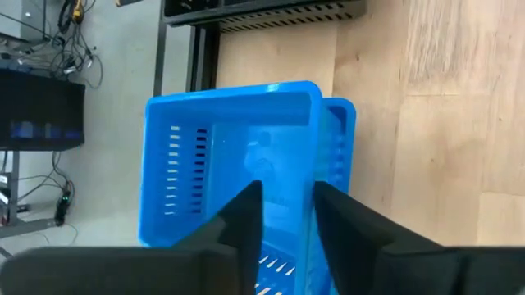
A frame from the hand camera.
Per the wrist feed, pointing the jaws at the black basket at 239,15 needs a move up.
From the hand's current position, the black basket at 239,15 is to the left.
The side-to-side move that centers the gripper on the blue basket at 230,136 is 0.039 metres left.
